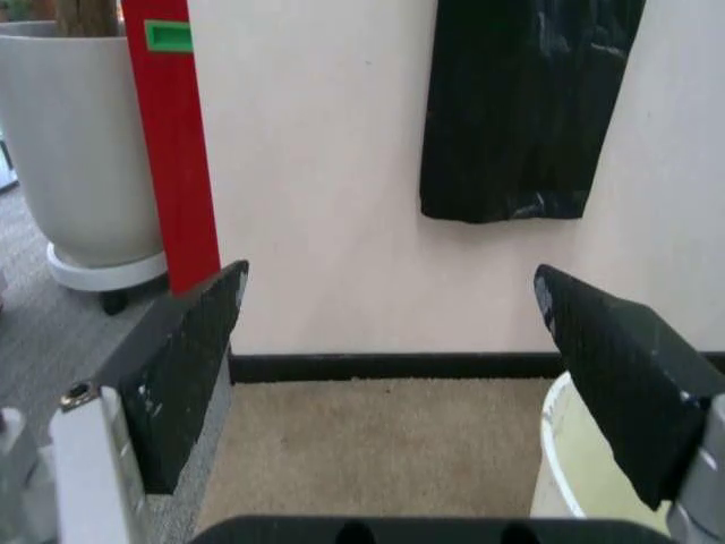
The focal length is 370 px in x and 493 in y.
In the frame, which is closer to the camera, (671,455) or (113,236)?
(671,455)

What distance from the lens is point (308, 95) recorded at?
0.605 m

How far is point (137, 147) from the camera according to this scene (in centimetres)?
82.0

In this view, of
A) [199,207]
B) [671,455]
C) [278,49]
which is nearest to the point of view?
[671,455]

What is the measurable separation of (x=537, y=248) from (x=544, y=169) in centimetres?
14.2

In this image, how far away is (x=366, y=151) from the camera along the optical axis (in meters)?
0.643

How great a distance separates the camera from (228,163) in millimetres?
639

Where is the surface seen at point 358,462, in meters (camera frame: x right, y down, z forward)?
(-0.004, 0.266, 0.685)

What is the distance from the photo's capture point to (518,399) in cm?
80.2

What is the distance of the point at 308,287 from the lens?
739 millimetres

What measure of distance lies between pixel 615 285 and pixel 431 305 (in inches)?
15.31

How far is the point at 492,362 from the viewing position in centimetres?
82.8

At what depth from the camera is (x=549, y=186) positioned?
25.58 inches

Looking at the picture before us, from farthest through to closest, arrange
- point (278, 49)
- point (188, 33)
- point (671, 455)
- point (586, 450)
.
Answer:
point (188, 33)
point (278, 49)
point (586, 450)
point (671, 455)

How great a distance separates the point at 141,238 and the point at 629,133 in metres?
1.075

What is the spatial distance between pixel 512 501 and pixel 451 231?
38.0 cm

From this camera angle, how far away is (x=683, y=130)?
65.2 cm

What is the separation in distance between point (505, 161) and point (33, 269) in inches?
52.27

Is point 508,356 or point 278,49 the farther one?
point 508,356

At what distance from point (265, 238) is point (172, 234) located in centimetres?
26.9

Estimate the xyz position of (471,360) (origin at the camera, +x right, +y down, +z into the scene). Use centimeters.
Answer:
(25.0, 14.7, 82.4)

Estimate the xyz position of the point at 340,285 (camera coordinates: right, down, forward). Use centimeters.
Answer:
(-4.1, 1.7, 74.1)
